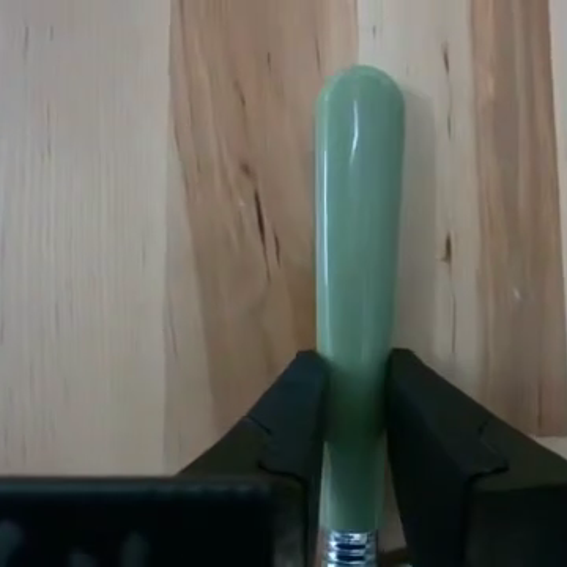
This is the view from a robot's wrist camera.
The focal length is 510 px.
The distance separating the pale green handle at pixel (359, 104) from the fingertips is 2.2 in.
